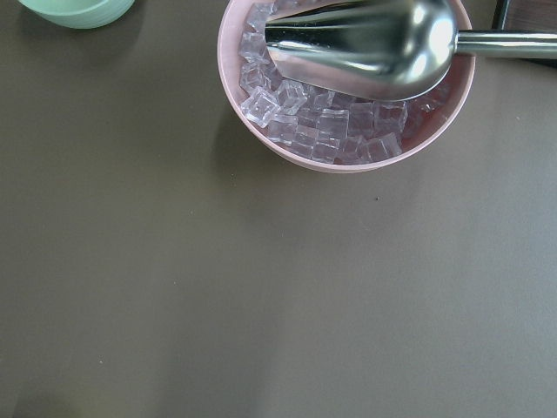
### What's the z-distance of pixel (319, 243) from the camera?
about 15.0 inches

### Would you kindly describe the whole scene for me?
A pink bowl filled with clear, ice-like cubes sits at the top of a plain grey-brown surface, with a shiny metal scoop resting over it. Part of a pale green, rounded container is visible in the top left corner, and a dark object is partly visible at the top right. The rest of the surface is mostly empty.

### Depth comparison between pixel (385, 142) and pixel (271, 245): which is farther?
pixel (271, 245)

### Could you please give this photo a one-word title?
Ice

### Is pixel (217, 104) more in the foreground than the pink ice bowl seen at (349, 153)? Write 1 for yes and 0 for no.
0

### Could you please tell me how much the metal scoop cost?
Sorry, the photo can't tell me its price.

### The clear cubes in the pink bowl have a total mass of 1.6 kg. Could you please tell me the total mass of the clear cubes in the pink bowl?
1.6 kg

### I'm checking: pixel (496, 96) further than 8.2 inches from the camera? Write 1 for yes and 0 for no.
1

